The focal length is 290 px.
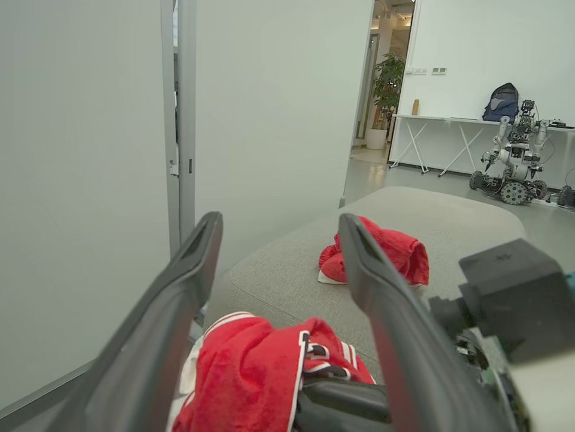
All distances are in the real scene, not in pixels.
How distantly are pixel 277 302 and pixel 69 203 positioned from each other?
0.41 meters

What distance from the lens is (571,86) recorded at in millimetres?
2882

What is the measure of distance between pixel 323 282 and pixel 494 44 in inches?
157.29

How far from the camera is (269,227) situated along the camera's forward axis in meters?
1.05

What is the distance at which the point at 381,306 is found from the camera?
75 mm

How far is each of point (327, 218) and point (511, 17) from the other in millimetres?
3790

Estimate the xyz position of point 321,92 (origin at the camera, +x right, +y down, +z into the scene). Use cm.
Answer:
(13.1, -47.0, 110.0)

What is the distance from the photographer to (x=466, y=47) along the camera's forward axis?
10.887ft

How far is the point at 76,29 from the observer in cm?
43.9

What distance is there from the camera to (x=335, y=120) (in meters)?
1.24

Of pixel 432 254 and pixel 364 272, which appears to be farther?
pixel 432 254

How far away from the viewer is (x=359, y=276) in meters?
0.08

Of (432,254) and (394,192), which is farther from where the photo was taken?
(394,192)

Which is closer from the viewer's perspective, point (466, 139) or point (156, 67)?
point (156, 67)

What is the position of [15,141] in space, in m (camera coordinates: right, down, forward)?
(-0.421, -0.115, 0.415)

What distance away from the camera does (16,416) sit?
533 millimetres

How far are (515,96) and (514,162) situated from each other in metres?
0.91
